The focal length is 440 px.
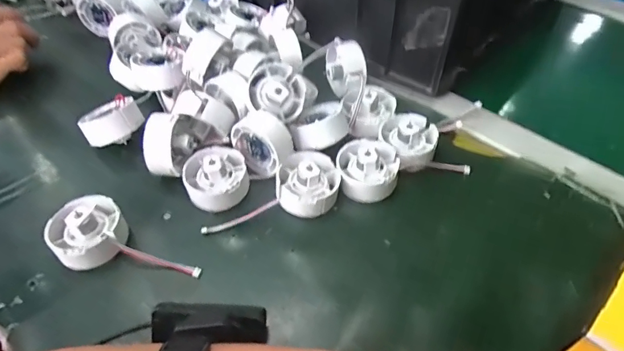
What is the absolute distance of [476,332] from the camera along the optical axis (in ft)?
1.024

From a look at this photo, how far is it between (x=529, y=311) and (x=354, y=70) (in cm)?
27.5

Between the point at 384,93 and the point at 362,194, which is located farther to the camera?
the point at 384,93

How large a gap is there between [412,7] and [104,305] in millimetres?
382

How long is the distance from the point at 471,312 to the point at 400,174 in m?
0.136

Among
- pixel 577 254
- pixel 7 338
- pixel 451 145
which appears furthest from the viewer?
pixel 451 145

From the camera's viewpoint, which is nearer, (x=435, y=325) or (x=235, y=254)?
(x=435, y=325)

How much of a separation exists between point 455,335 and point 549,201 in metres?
0.152

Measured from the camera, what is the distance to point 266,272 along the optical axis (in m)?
0.341

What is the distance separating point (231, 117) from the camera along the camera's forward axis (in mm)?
409

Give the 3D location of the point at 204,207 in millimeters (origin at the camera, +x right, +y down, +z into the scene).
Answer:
(-92, 27, 372)

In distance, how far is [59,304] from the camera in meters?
0.340

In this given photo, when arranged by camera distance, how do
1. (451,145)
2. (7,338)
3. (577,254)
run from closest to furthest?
(7,338) → (577,254) → (451,145)

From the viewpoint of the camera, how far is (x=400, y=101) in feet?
1.425

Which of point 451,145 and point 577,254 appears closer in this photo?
point 577,254

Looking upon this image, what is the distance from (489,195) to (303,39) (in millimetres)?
273

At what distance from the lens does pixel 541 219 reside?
36.6 centimetres

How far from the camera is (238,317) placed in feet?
0.897

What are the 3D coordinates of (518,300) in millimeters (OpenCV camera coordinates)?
(151, 91, 321)

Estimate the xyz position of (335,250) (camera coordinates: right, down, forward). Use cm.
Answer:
(1.8, 6.0, 35.1)

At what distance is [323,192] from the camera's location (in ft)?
1.216

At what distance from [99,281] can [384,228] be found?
23.4cm

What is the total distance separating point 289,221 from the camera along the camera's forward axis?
37.1cm
